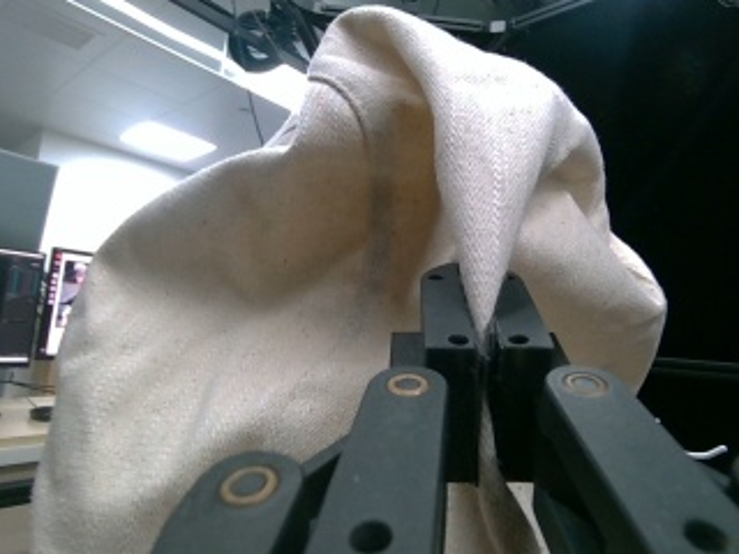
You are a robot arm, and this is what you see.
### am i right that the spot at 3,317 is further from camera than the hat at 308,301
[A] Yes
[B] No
A

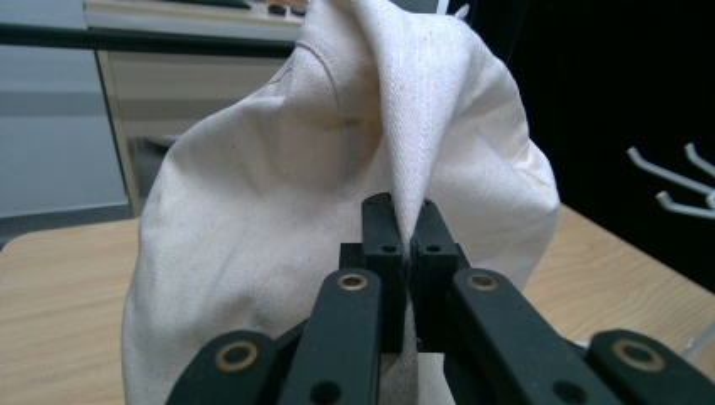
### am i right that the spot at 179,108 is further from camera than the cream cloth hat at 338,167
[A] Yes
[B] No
A

